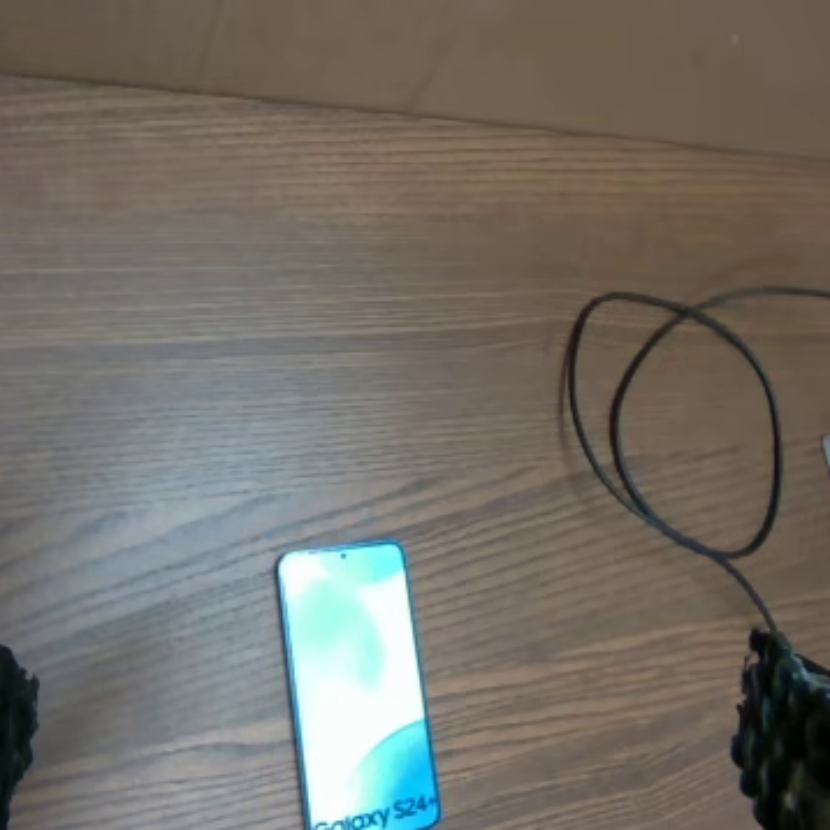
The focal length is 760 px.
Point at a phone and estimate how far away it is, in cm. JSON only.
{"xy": [369, 777], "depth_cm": 40.7}
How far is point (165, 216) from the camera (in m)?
0.446
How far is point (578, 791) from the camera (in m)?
0.460
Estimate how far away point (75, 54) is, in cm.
42.7
